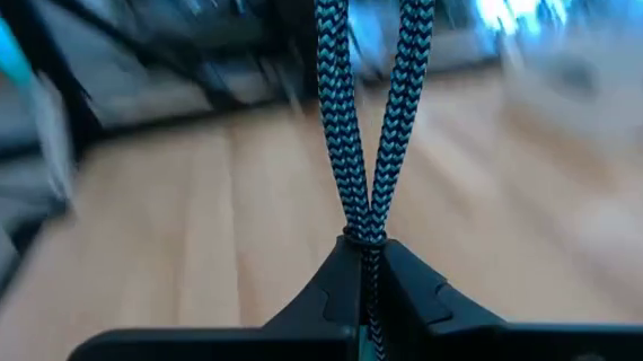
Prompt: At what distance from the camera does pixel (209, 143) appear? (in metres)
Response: 0.511 metres.

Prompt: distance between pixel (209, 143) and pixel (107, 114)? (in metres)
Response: 0.175 metres.

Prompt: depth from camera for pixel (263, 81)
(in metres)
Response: 0.575 metres.

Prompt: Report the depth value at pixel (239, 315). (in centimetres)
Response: 26.9 centimetres.

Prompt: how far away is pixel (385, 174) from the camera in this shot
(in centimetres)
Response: 9.2 centimetres.

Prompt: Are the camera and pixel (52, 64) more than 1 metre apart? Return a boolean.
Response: False

